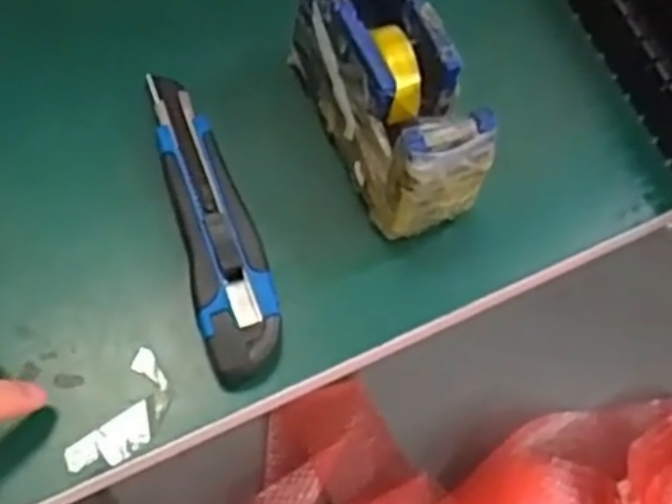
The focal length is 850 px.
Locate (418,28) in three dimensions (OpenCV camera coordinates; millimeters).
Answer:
(40, -108, 415)

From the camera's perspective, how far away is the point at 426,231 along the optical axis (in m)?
0.450

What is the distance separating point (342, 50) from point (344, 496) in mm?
781

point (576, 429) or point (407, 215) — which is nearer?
point (407, 215)

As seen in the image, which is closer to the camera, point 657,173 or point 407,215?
point 407,215

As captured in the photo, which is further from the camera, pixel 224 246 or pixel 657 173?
pixel 657 173

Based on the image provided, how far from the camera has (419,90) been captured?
0.409 metres

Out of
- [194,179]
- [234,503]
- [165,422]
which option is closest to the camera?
[165,422]

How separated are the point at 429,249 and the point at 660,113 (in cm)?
15.4

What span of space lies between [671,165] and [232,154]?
0.245 m

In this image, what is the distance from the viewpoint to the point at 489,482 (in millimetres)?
1089

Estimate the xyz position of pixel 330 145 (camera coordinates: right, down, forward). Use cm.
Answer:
(-0.3, -5.8, 46.7)

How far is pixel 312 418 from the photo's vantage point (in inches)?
44.07

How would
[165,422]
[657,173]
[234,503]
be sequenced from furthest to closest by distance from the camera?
[234,503] → [657,173] → [165,422]

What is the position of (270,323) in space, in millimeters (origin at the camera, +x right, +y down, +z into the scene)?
(-31, 34, 402)

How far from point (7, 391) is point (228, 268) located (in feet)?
0.375

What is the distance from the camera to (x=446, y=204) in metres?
0.427

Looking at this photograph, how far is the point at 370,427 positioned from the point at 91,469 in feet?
2.531

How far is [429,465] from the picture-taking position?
3.765 ft

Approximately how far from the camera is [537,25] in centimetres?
52.9

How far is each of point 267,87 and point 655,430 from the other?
2.915ft

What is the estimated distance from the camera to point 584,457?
1154 mm

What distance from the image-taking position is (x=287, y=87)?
1.577ft
